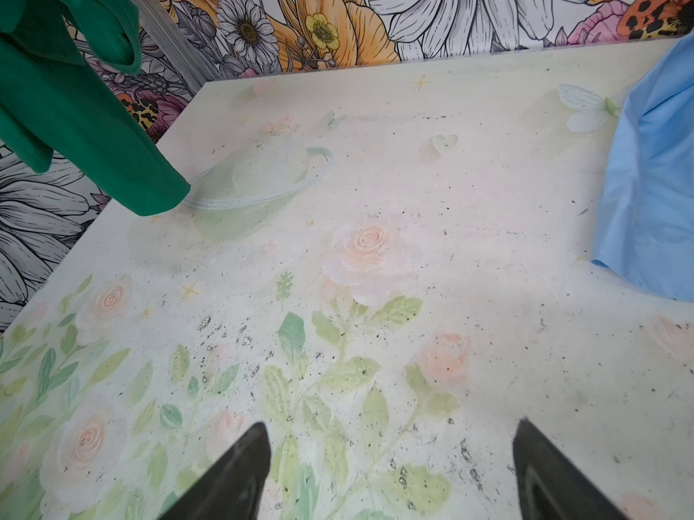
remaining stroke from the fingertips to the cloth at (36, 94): 26.8 cm
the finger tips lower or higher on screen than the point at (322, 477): higher
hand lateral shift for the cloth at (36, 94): 33.3 cm left
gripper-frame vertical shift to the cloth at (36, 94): 9.2 cm up
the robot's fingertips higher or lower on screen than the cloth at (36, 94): lower
